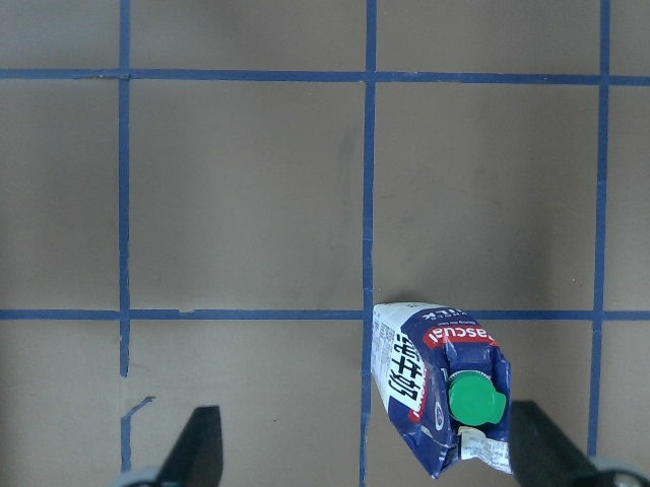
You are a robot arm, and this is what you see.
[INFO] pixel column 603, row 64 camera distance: 47cm
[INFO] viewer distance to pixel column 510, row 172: 48cm
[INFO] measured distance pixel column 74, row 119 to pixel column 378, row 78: 30cm
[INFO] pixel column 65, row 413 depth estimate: 48cm
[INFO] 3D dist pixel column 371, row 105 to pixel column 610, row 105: 24cm
